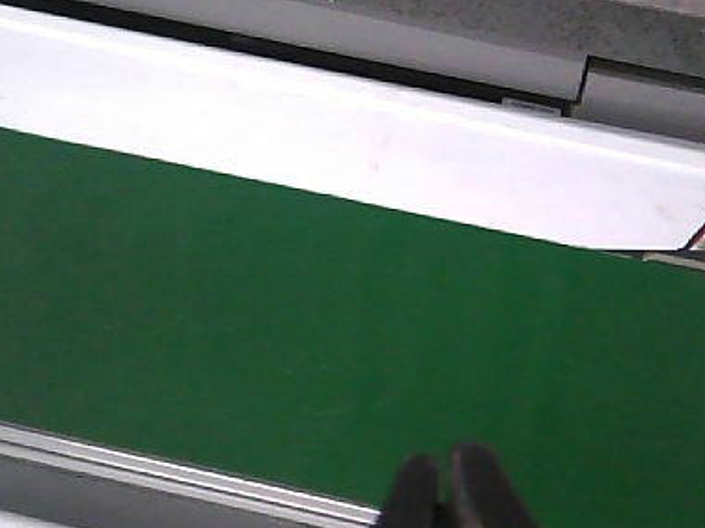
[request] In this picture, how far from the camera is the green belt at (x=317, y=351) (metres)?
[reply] 0.359
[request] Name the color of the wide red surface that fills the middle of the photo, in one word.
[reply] Green
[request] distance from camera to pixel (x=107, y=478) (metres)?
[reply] 0.333
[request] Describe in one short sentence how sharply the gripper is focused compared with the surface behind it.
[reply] The gripper is blurrier than the surface behind it.
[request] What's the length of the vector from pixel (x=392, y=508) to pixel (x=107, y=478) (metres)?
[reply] 0.258
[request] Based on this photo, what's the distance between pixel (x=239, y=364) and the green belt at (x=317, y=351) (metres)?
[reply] 0.030
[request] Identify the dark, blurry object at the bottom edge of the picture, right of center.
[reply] It appears to be the tips of the robot's dark gripper.
